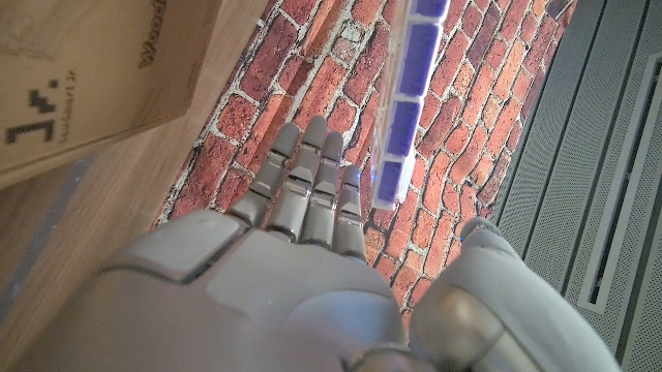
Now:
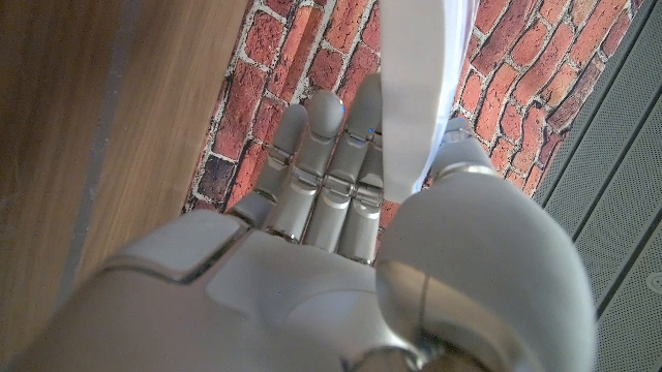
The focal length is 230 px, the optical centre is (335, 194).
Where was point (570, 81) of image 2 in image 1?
[489, 167]
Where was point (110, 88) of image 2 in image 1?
[72, 176]
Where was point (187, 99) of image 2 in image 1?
[151, 173]
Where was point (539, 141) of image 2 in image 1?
[473, 213]
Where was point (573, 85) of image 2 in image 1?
[492, 170]
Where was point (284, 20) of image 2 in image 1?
[258, 103]
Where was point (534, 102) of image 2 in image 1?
[466, 182]
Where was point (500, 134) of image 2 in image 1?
[443, 208]
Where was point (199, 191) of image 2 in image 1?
hidden
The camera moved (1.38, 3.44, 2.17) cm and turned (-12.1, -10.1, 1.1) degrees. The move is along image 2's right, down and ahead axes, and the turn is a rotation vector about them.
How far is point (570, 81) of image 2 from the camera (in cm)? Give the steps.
Match in image 1: (489, 167)
Lens distortion: small, but non-square pixels can throw off triangulation
Depth by eye: about 58.9 cm
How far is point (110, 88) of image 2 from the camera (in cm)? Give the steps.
Match in image 1: (72, 176)
Lens distortion: small, but non-square pixels can throw off triangulation
Depth by eye: about 21.6 cm
